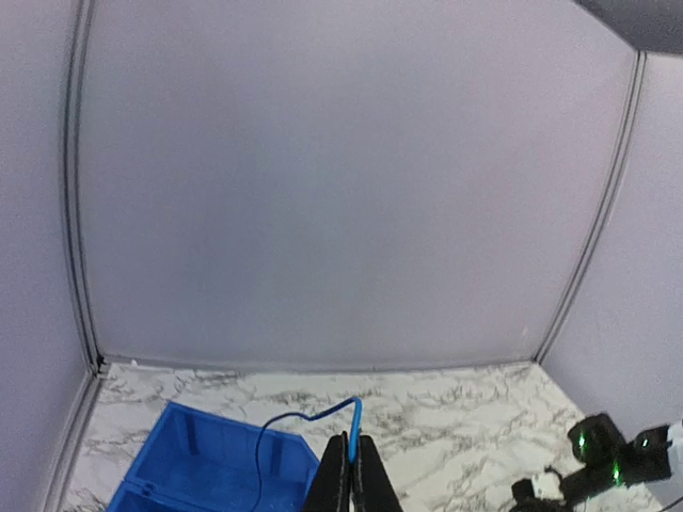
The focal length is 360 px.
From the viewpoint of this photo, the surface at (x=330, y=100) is 55.4 cm away.
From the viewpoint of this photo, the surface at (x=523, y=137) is 66.4 cm away.
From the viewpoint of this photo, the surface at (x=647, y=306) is 66.2 cm away.
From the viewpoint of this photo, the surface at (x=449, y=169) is 65.8 cm away.
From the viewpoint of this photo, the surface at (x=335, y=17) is 49.2 cm away.
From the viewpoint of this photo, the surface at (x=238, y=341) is 71.3 cm away.
